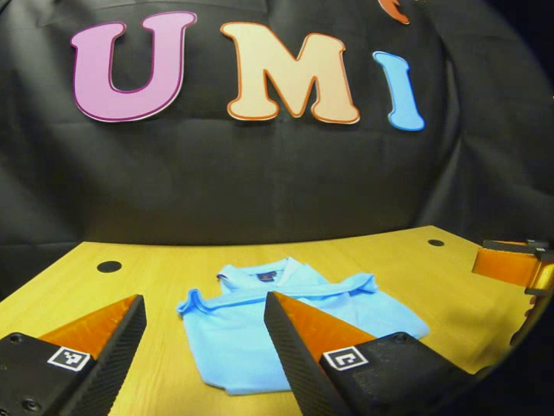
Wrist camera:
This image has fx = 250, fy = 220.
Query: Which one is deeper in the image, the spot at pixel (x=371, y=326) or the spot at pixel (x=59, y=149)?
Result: spot at pixel (x=59, y=149)
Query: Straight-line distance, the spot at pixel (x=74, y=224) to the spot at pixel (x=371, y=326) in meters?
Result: 0.671
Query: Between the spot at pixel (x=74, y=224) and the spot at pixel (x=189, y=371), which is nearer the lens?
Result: spot at pixel (x=189, y=371)
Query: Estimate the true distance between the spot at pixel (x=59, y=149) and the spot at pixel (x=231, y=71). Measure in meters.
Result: 0.467
